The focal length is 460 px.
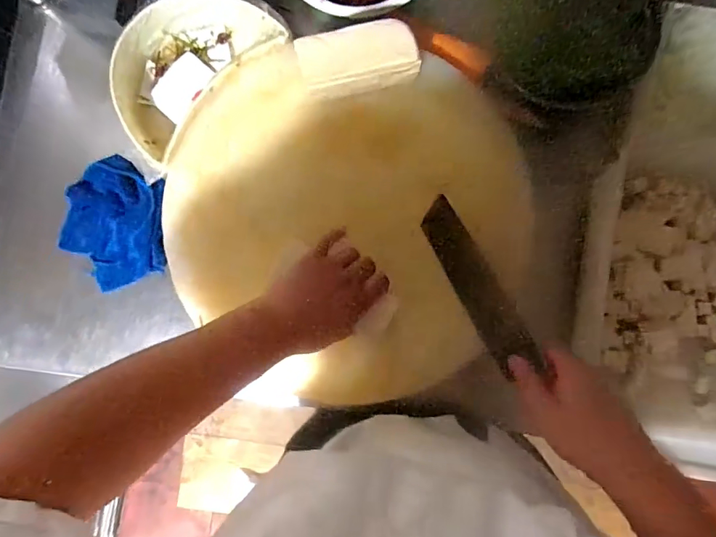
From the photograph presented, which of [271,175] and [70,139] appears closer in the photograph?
[271,175]

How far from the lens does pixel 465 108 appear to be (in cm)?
60.3

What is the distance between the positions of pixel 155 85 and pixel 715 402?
87.3 centimetres

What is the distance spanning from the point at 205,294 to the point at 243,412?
102.6cm

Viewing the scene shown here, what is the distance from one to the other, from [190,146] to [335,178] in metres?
0.186

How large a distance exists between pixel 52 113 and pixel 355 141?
42.9cm

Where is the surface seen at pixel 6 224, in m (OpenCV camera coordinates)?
(-0.493, -0.062, 0.643)

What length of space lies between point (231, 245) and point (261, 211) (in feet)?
0.178

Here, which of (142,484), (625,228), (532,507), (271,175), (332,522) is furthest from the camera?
(142,484)

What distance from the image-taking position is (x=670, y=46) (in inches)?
24.19

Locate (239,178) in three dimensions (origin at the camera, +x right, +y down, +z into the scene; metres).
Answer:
(-0.140, -0.106, 0.540)

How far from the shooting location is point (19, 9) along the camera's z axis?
25.03 inches

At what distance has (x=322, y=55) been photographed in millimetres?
538

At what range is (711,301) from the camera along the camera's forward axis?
0.619 meters

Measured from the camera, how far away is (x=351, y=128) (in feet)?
1.918

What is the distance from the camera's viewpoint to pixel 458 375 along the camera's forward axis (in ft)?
1.864

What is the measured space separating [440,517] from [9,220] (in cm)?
68.1

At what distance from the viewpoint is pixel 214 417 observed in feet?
4.646

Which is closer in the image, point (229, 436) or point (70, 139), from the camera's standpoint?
point (70, 139)

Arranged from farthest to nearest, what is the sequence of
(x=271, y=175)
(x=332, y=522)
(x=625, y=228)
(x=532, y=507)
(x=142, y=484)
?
(x=142, y=484) → (x=625, y=228) → (x=271, y=175) → (x=532, y=507) → (x=332, y=522)

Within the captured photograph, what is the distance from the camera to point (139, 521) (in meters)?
1.367

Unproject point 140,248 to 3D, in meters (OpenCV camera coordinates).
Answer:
(-0.295, -0.027, 0.621)

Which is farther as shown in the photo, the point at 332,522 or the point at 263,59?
the point at 263,59
